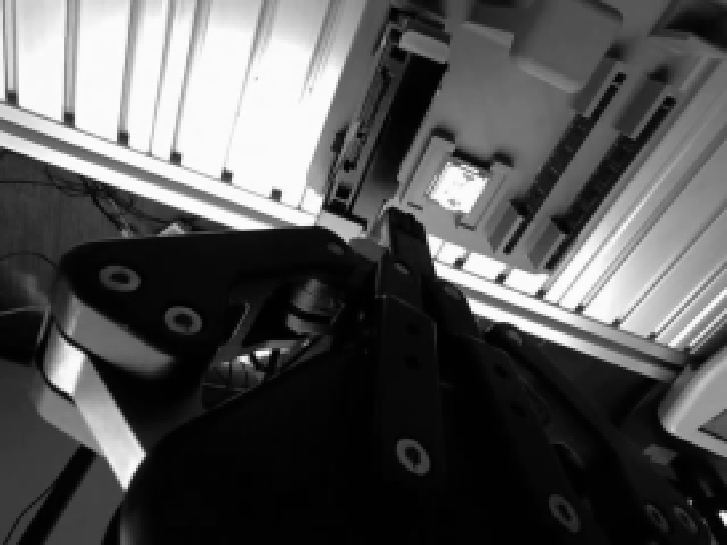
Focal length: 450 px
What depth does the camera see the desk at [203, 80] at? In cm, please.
It's roughly 31 cm from the lens.
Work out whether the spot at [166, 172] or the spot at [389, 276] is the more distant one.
I think the spot at [166, 172].
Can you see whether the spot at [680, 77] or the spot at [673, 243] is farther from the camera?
The spot at [673, 243] is the more distant one.
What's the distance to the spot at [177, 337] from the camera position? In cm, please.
Approximately 7 cm.
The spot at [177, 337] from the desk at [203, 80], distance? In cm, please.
That's roughly 29 cm.
